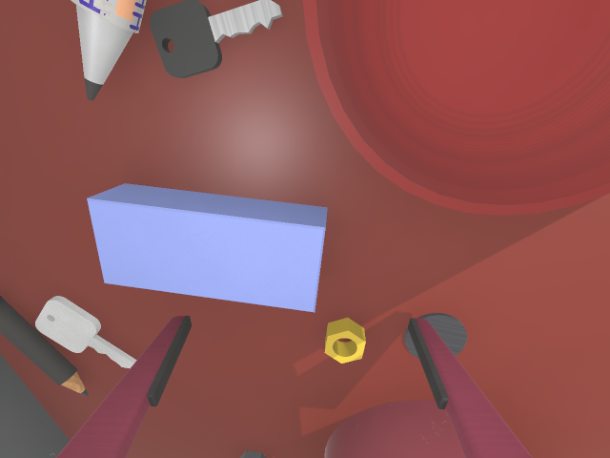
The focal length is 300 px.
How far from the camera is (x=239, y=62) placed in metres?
0.10

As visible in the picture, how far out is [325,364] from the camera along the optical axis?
14.4 centimetres

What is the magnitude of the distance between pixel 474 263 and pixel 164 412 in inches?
7.01

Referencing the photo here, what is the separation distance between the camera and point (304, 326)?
0.14 metres

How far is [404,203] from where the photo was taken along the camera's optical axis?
109mm

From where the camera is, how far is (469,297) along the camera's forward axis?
0.399ft

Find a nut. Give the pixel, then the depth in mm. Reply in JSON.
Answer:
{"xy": [347, 347], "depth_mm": 134}

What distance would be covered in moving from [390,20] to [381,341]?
0.12m

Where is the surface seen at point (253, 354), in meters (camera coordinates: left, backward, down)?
(0.025, -0.146, 0.061)

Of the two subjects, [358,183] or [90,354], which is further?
[90,354]

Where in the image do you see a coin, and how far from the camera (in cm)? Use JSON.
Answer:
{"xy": [446, 331], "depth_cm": 12.7}

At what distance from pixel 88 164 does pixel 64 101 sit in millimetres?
22

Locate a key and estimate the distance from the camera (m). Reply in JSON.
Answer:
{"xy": [203, 32], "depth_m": 0.091}

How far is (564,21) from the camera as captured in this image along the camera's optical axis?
0.08 meters

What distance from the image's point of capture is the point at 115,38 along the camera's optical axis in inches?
3.45

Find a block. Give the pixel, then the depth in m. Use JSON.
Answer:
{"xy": [210, 244], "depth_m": 0.100}

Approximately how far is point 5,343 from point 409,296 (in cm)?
20.8

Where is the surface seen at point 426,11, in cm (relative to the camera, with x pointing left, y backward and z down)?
(-3.4, -8.4, -6.0)

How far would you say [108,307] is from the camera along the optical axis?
0.470ft

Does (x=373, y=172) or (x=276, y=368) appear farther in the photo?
(x=276, y=368)
